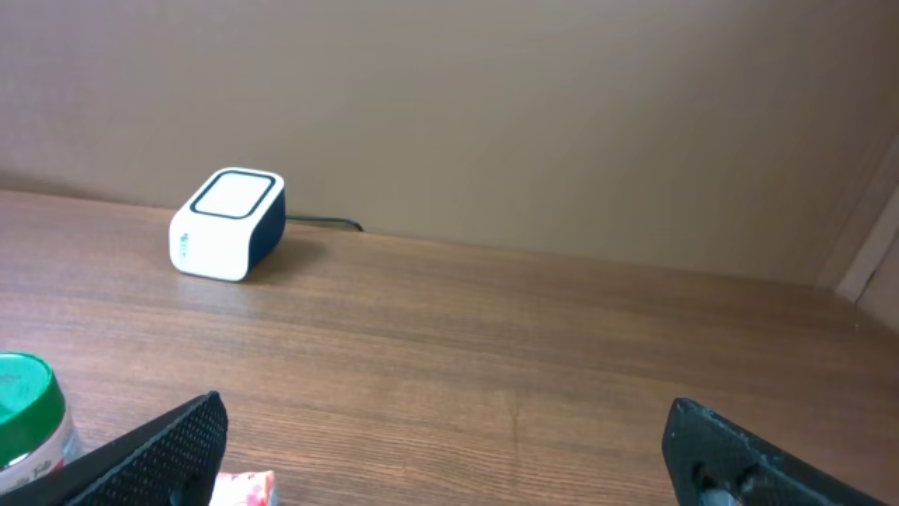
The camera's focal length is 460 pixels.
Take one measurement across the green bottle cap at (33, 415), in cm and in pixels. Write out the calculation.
True size: about 4.8 cm
Endpoints: (33, 356), (33, 450)
Size in pixels = 450 - 356 = 94 px
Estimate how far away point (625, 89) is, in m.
0.550
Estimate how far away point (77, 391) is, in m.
0.328
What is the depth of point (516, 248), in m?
0.648
